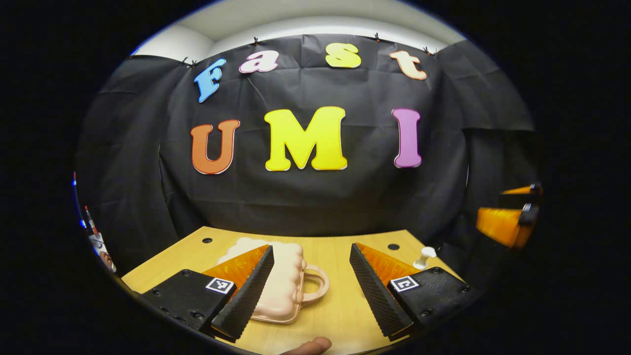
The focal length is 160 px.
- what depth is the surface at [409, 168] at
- 59.9 cm
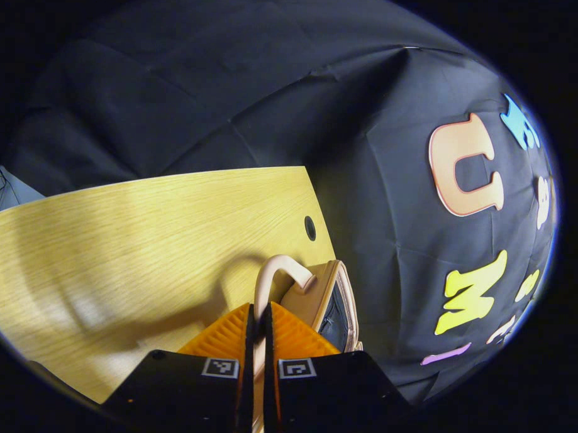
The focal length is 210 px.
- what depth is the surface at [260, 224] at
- 21.1 cm
